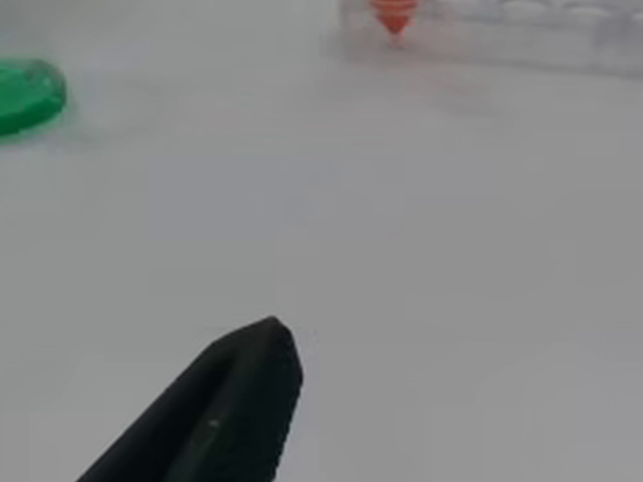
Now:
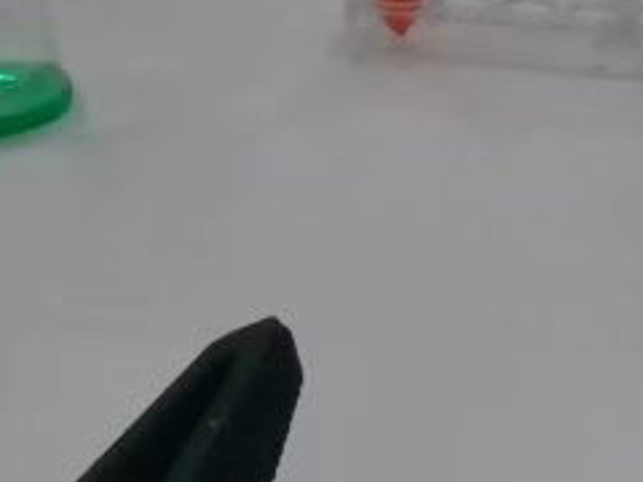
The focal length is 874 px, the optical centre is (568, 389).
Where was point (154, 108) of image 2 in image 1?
[148, 107]
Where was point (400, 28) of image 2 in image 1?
[395, 26]
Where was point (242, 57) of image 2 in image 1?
[237, 56]
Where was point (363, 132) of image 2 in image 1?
[357, 131]
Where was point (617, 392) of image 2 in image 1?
[612, 390]
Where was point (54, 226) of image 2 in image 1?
[48, 225]
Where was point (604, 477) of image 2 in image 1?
[599, 475]
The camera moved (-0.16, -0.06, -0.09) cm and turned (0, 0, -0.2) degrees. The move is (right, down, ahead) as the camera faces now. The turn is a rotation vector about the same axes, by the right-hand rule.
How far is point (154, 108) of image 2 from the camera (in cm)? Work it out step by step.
Same point in image 1: (148, 107)
Lens distortion: small
Corrected for the turn = (148, 107) rotated by (0, 0, 0.2) degrees = (149, 106)
Shift in x = 149 − 154 = -5 px, too small to triangulate
Depth by eye ≈ 43.6 cm
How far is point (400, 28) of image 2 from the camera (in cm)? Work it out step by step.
Same point in image 1: (395, 26)
Lens distortion: small
Corrected for the turn = (395, 26) rotated by (0, 0, 0.2) degrees = (396, 25)
Shift in x = 396 − 400 = -4 px, too small to triangulate
Depth by eye ≈ 49.0 cm
